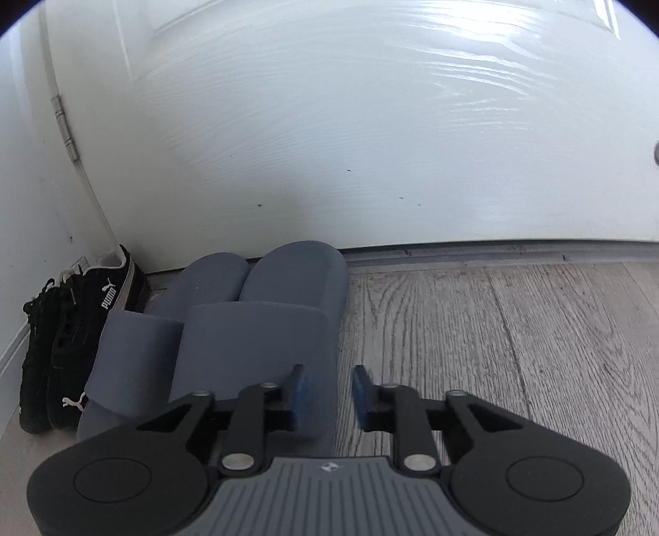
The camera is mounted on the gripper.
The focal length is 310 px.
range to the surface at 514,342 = 0.195 m
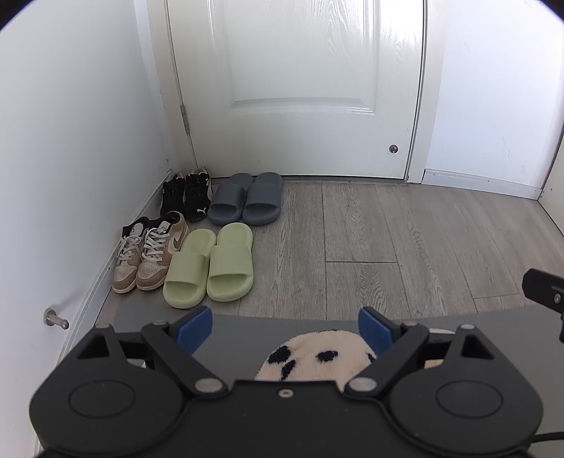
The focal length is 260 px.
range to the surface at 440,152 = 0.797 m
